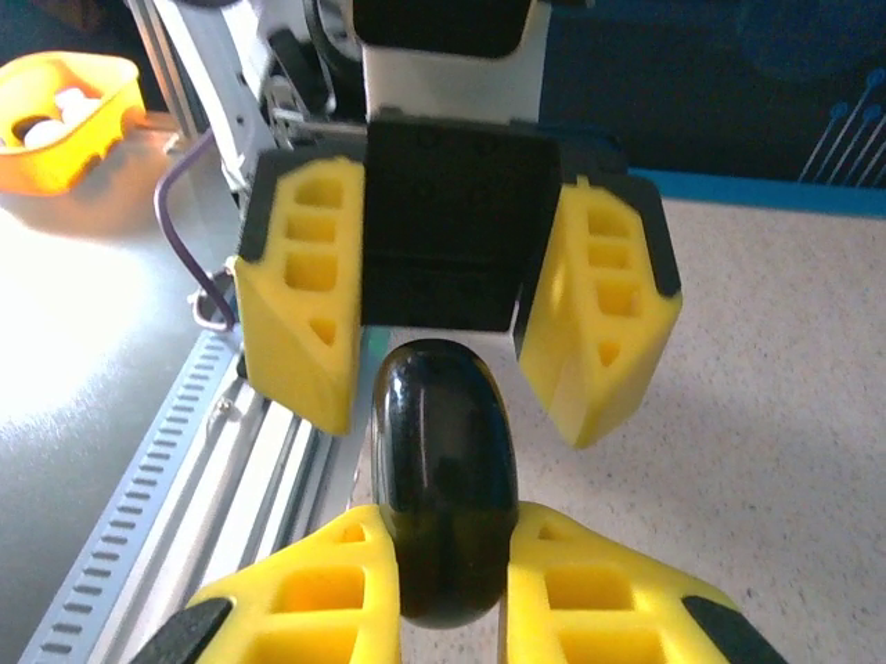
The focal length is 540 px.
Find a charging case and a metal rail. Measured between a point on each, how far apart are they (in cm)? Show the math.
Charging case: at (440, 458), depth ≈ 7.7 cm
Metal rail: at (168, 500), depth ≈ 39.0 cm
Offset across the image ≈ 22.4 cm
Depth offset = 39.0 − 7.7 = 31.3 cm
Total distance = √(offset across the image² + depth offset²) = √(22.4² + 31.3²) = 38.5 cm
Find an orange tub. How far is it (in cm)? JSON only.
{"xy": [62, 97], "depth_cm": 72.5}
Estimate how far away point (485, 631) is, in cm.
34.0
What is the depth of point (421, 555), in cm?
7.5
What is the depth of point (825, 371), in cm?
48.6
